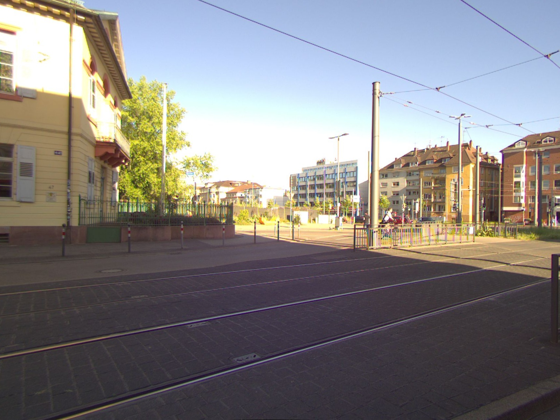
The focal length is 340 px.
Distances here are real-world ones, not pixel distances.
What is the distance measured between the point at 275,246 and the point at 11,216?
32.7 ft

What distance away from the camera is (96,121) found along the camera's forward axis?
52.7 ft

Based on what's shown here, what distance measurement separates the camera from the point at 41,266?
337 inches

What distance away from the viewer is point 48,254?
10449mm

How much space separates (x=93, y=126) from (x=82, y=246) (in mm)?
6872

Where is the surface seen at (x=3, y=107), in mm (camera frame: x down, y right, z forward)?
(-3612, -10136, 12482)

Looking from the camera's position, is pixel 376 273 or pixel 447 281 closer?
pixel 447 281

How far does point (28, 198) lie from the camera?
12882 mm

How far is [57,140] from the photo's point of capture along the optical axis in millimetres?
13425

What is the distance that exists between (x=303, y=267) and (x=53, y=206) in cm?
1075

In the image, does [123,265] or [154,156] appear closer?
[123,265]

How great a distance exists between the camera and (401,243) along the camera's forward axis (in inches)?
587

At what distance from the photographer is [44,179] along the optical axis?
13.2 m

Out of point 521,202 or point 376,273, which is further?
point 521,202

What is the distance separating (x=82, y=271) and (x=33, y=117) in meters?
8.57

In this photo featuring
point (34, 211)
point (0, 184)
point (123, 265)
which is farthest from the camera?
point (0, 184)

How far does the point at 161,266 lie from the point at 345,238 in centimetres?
1184

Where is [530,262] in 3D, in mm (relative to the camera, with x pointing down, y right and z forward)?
(1463, 7246, 10115)

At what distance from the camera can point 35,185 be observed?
1304 cm

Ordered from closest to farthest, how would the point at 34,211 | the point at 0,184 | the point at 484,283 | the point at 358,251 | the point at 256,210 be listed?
the point at 484,283 → the point at 358,251 → the point at 34,211 → the point at 0,184 → the point at 256,210

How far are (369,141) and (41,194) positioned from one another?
42.7 feet

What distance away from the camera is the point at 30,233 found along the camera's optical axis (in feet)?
42.5

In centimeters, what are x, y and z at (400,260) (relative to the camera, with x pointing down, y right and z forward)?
(143, 357, 1025)
